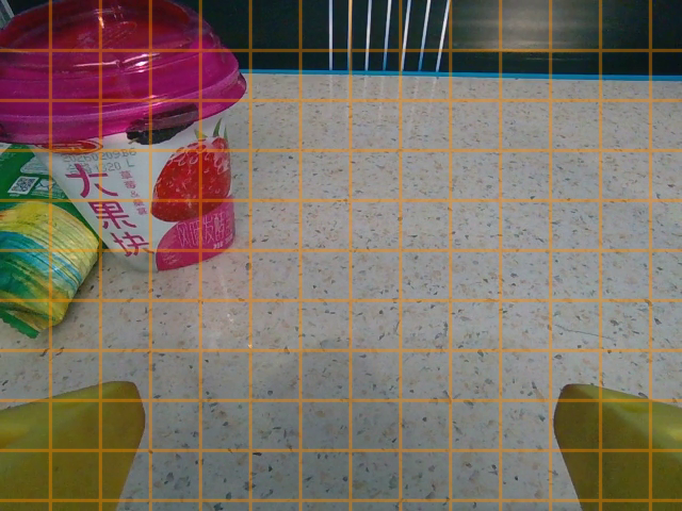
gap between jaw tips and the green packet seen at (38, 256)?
around 18.3 cm
